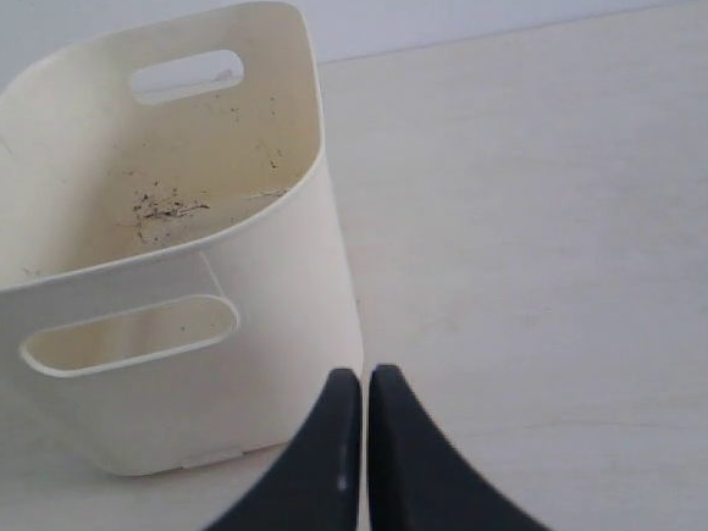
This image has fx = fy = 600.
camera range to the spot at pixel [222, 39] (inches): 15.2
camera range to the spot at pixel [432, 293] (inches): 14.3
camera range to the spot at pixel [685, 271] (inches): 13.4
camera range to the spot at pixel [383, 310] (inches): 14.2
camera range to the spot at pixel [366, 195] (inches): 17.8
